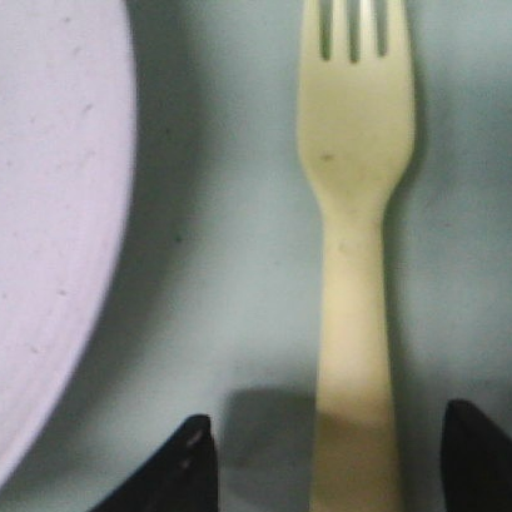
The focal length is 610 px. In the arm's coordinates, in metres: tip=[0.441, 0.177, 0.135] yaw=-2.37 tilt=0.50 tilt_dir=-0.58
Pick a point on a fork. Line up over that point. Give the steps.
Fork: pixel (357, 313)
Where the gripper would land: (342, 450)
Error right in the image ≈ 0.005 m
Error up in the image ≈ 0.028 m
Image right, in the arm's axes = (cos(yaw), sin(yaw)) = (cos(-2.37), sin(-2.37)) = (-0.717, -0.697)
Image up, in the arm's axes = (-sin(yaw), cos(yaw)) = (0.697, -0.717)
Move = error right × image right + error up × image up = 0.005 × (-0.717, -0.697) + 0.028 × (0.697, -0.717) = (0.016, -0.024) m
New position = tip + move = (0.441, 0.177) + (0.016, -0.024) = (0.457, 0.153) m
Distance to move = √(0.016² + (-0.024)²) = 0.029 m
Lined up before the move (within 0.02 m)? 0.029 ≥ 0.02, so no
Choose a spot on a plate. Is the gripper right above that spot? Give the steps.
Plate: pixel (15, 237)
Where the gripper would land: (342, 450)
Error right in the image ≈ -0.071 m
Error up in the image ≈ 0.047 m
Image right, in the arm's axes = (cos(yaw), sin(yaw)) = (cos(-2.37), sin(-2.37)) = (-0.717, -0.697)
Image up, in the arm's axes = (-sin(yaw), cos(yaw)) = (0.697, -0.717)
Move = error right × image right + error up × image up = -0.071 × (-0.717, -0.697) + 0.047 × (0.697, -0.717) = (0.084, 0.016) m
New position = tip + move = (0.441, 0.177) + (0.084, 0.016) = (0.525, 0.193) m
Distance to move = √(0.084² + 0.016²) = 0.086 m
Lined up (within 0.02 m)? 0.086 ≥ 0.02, so no
